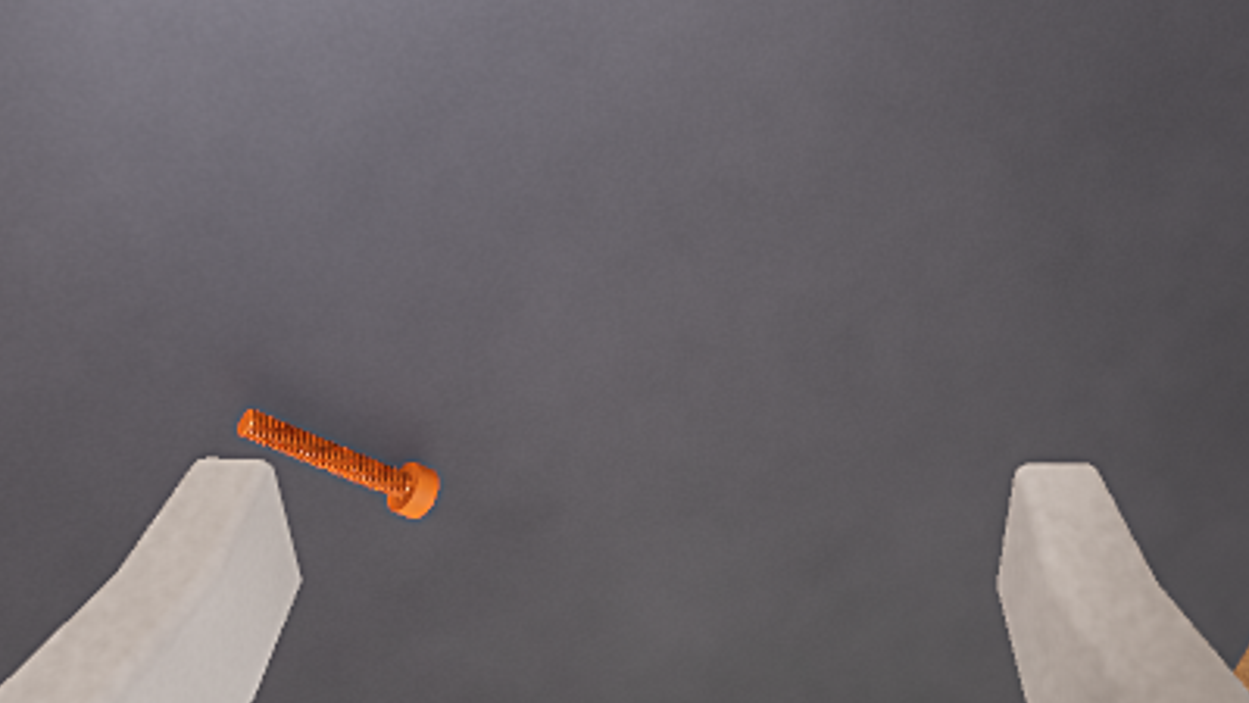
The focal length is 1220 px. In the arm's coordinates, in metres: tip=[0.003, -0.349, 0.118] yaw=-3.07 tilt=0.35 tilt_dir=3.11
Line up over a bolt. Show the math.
Bolt: pixel (348, 463)
Where the gripper would land: (562, 324)
Offset right in the picture ≈ -0.033 m
Offset up in the picture ≈ -0.013 m
Picture right, in the arm's axes = (cos(yaw), sin(yaw)) = (cos(-3.07), sin(-3.07)) = (-0.997, -0.072)
Picture up, in the arm's axes = (-sin(yaw), cos(yaw)) = (0.072, -0.997)
Move = offset right · picture right + offset up · picture up = -0.033 · (-0.997, -0.072) + (-0.013) · (0.072, -0.997) = (0.032, 0.015) m
Goal = tip + move = (0.003, -0.349) + (0.032, 0.015) = (0.035, -0.334) m
Length of the move = √(0.032² + 0.015²) = 0.035 m
Lined up already (within 0.02 m)? 0.035 ≥ 0.02, so no
